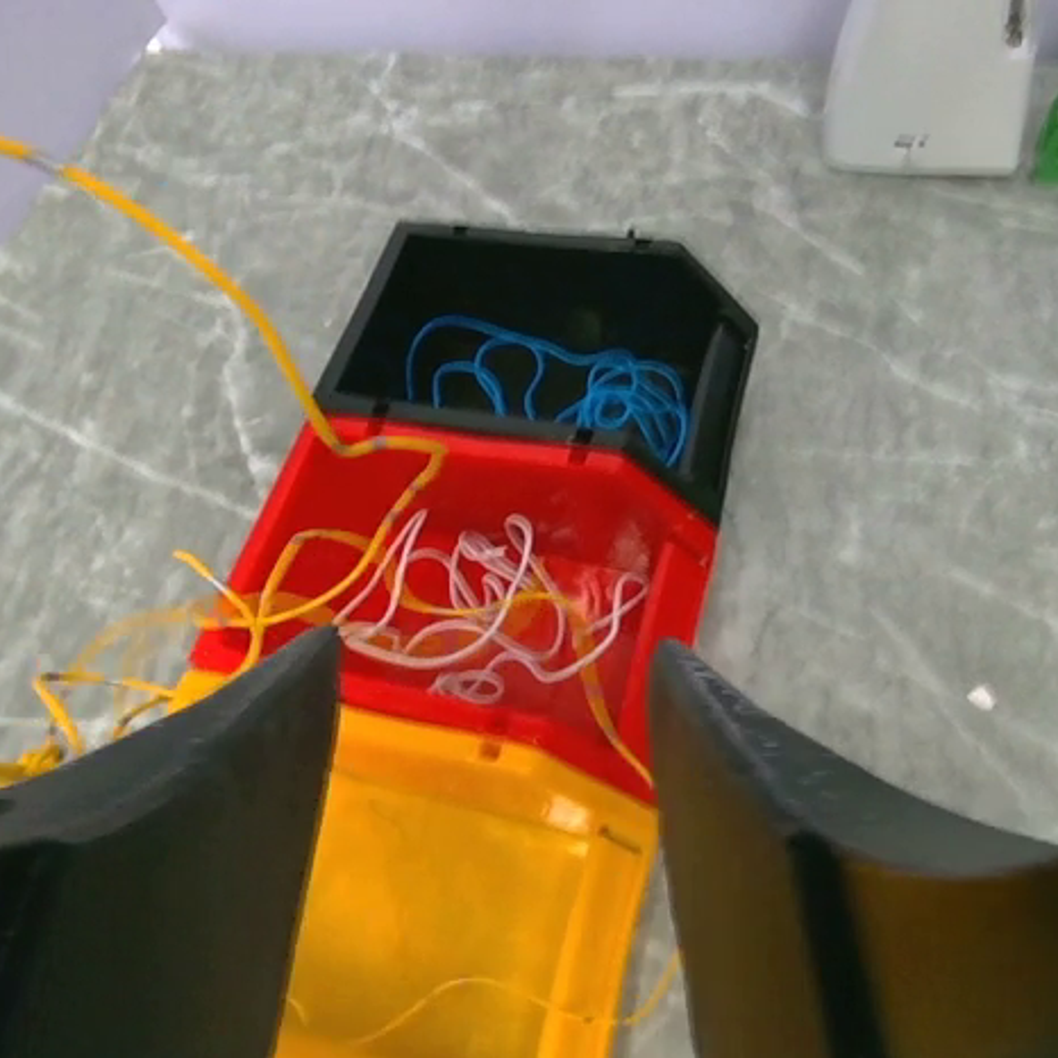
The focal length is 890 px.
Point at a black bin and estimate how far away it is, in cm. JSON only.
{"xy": [630, 328], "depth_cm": 45.0}
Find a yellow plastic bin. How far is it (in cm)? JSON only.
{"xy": [473, 861], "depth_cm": 35.6}
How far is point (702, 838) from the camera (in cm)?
10.3
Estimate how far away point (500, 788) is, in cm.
32.0
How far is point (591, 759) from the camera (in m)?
0.310
